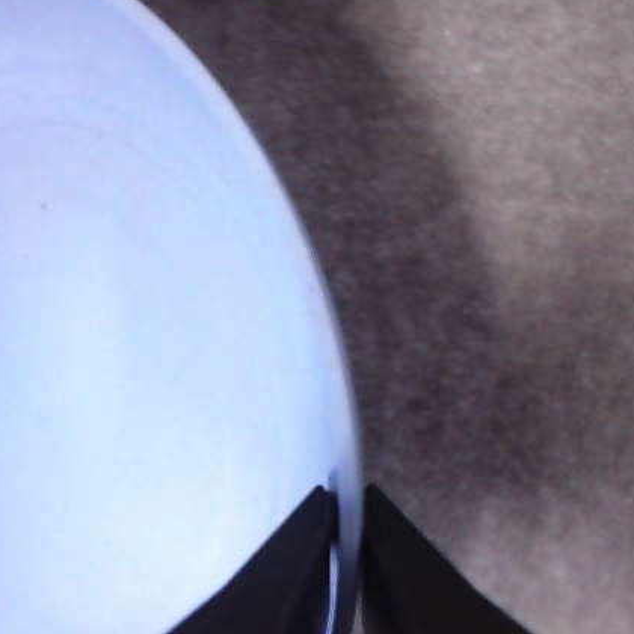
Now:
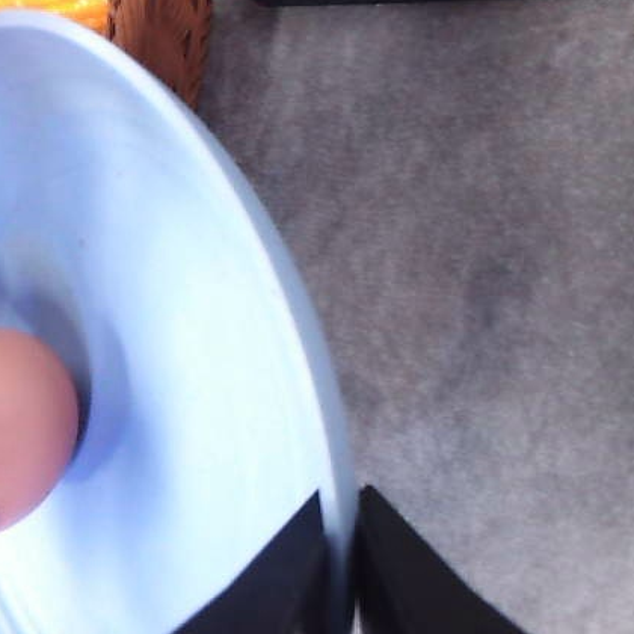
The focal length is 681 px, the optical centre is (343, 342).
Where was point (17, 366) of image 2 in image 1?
out of view
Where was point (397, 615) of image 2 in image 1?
on the gripper
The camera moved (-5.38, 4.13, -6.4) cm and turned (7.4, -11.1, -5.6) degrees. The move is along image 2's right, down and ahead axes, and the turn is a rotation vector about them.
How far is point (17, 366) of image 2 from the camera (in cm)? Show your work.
Same point in image 1: out of view, so can't triangulate
Depth by eye ~ 17.6 cm
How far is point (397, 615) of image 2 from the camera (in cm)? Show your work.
Same point in image 1: it moves with the camera, so can't triangulate
Depth by eye ~ 7.9 cm
